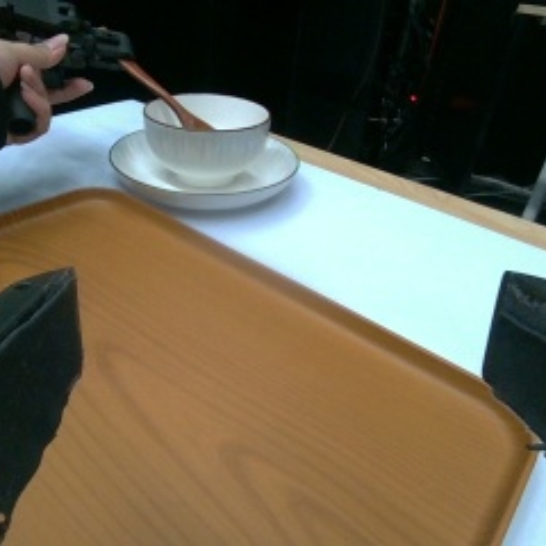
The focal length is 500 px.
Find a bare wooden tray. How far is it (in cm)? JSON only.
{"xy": [269, 426], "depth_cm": 24.7}
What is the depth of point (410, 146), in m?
2.084
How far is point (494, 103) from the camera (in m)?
1.415
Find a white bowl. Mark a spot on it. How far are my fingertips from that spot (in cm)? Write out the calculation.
Where the fingertips would meet: pixel (272, 301), depth ≈ 11.2 cm
White bowl: pixel (205, 155), depth ≈ 41.4 cm
Forward = object depth - fingertip depth = 41.4 - 11.2 = 30.2 cm
Right of the fingertips ≈ -3.2 cm
Down from the fingertips ≈ -10.4 cm
Straight-line distance = √(forward² + right² + down²) = √(30.2² + (-3.2)² + (-10.4)²) = 32.1 cm
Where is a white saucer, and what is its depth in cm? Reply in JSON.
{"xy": [265, 176], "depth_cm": 46.8}
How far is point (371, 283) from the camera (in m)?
0.361
